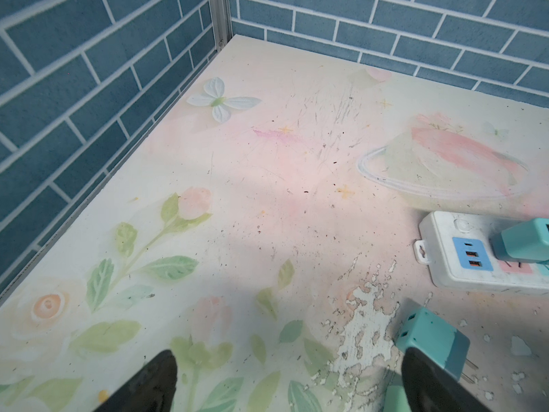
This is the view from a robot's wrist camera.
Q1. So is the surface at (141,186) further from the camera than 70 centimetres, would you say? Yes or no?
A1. No.

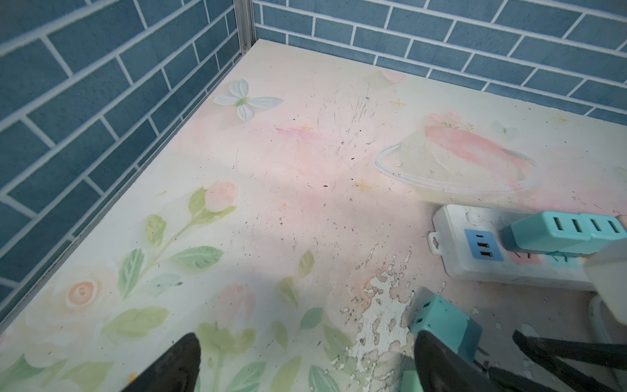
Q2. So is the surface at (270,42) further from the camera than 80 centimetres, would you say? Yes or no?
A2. No.

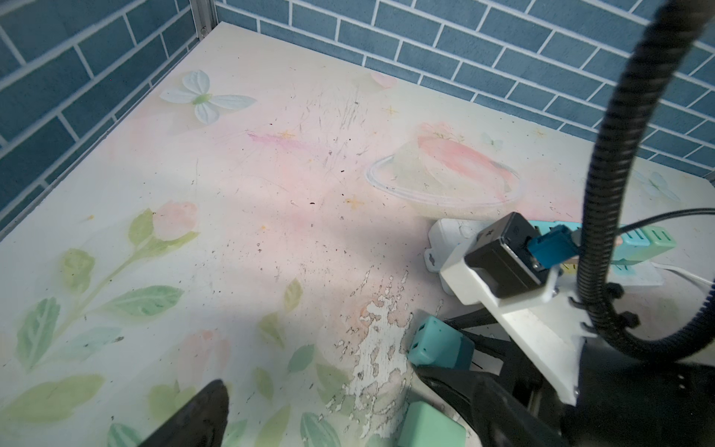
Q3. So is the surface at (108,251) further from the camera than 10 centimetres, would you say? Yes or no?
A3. Yes.

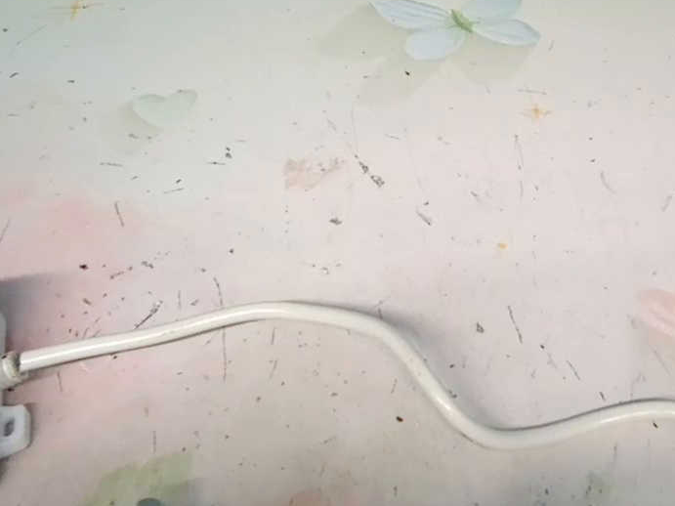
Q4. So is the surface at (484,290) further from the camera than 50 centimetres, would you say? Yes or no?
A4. No.

